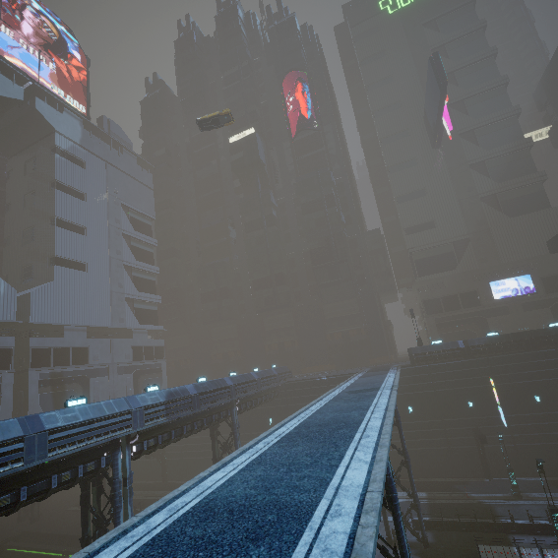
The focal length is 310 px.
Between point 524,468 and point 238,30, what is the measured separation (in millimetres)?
91211

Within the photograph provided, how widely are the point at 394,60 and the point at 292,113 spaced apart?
820 inches

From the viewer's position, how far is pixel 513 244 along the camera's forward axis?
49159 mm

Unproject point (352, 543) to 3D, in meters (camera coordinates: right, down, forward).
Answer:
(1.08, 3.90, 4.54)

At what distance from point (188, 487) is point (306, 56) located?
80440mm

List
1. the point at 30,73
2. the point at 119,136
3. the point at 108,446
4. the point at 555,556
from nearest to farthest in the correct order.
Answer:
the point at 108,446 < the point at 555,556 < the point at 30,73 < the point at 119,136

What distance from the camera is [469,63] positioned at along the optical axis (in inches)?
2231

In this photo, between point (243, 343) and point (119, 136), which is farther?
point (119, 136)

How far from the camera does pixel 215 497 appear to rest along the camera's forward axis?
6856 millimetres

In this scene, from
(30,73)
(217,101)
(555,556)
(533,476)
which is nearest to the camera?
(555,556)

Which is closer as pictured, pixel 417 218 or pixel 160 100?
pixel 417 218

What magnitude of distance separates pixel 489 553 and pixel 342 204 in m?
51.0

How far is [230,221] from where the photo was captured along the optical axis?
68725 mm

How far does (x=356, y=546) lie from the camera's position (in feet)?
14.4

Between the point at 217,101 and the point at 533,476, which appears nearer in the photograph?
the point at 533,476

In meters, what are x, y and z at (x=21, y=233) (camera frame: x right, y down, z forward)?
(-39.48, -6.86, 47.17)

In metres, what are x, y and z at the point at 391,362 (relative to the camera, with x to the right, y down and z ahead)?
(17.25, 13.01, 48.84)

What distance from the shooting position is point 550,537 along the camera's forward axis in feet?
73.2

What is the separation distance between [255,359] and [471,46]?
68.2 m

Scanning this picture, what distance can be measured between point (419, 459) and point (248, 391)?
2095 centimetres

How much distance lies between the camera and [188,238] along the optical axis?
72170 mm

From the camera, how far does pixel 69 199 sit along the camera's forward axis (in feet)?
157

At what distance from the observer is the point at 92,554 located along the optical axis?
17.0 ft
